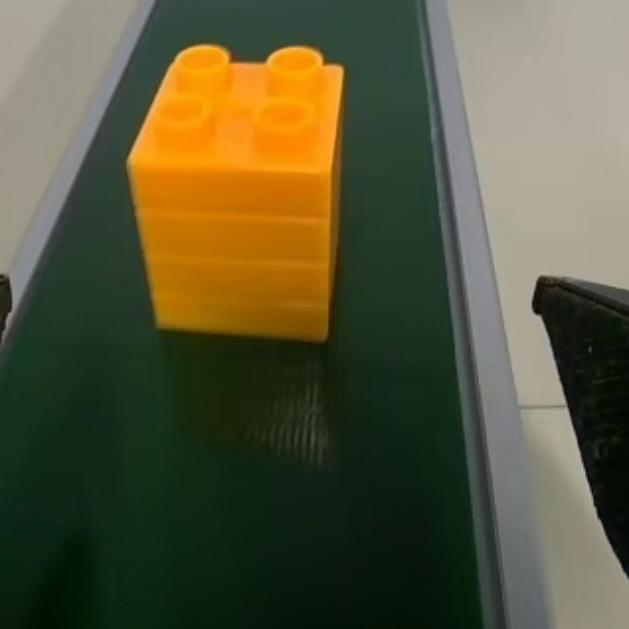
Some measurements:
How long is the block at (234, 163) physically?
0.043 m
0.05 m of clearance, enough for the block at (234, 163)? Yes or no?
Yes
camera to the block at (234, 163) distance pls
0.107 m
